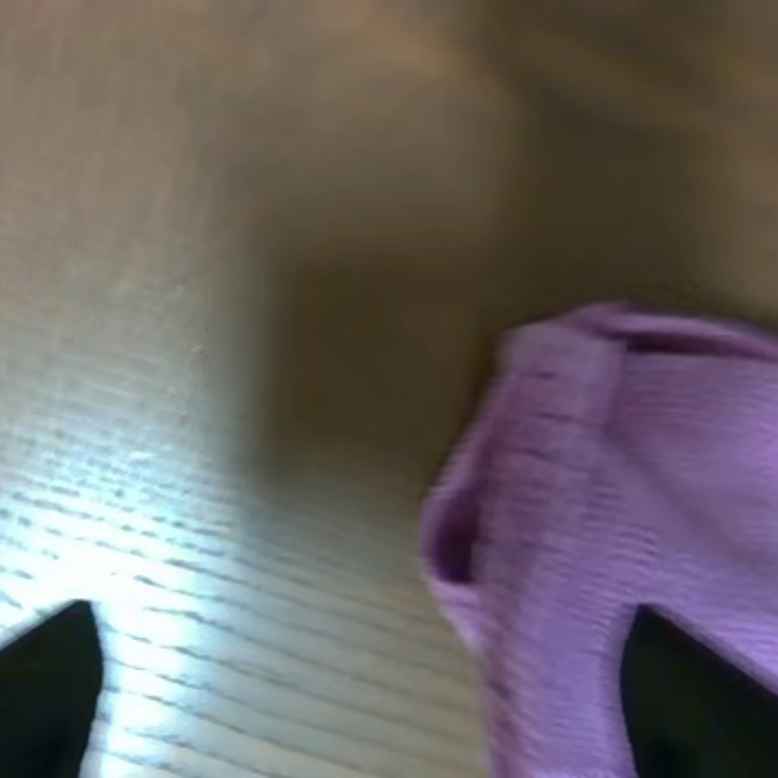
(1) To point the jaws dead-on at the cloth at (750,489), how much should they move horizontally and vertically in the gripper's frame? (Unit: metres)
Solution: It's 0.094 metres to the right and 0.021 metres down in the gripper's frame.
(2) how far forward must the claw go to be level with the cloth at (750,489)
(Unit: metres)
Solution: 0.067 metres from the fingertips.
